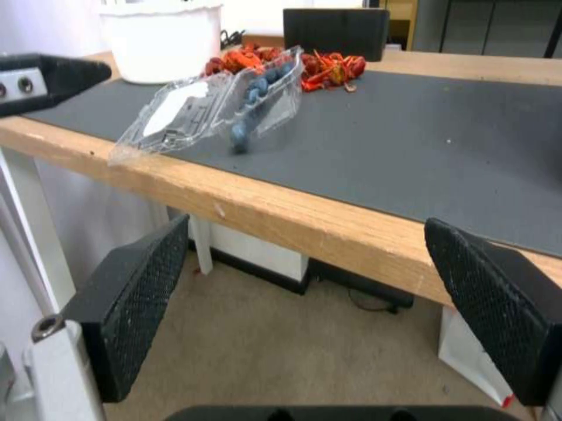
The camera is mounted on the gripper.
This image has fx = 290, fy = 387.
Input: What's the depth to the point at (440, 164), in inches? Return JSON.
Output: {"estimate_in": 10.4}
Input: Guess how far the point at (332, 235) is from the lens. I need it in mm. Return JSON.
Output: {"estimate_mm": 198}
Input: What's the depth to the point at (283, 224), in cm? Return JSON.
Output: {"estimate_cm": 21.4}
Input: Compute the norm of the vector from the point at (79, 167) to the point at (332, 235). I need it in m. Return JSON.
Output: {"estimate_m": 0.294}
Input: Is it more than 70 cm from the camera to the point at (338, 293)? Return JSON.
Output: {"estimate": true}
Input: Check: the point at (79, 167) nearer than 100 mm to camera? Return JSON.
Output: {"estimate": false}
